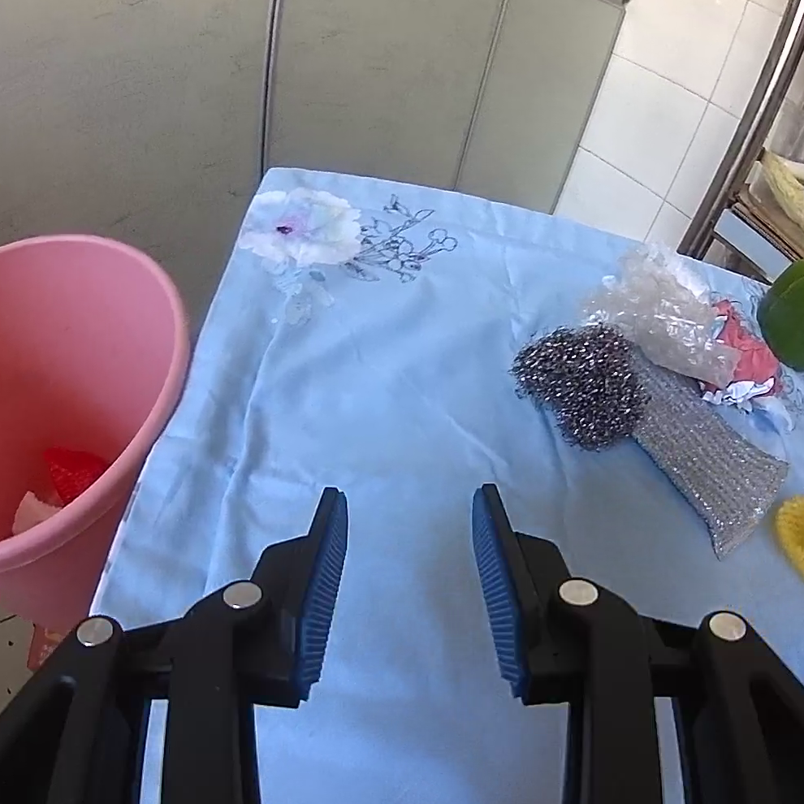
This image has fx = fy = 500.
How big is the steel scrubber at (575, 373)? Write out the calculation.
True size ≈ 6.5 cm
Opposite edges: (560, 327), (600, 449)
Size in the image = √((600 - 560)² + (449 - 327)²) = 128 px
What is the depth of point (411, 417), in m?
0.231
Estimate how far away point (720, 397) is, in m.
0.270
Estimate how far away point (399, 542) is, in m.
0.188
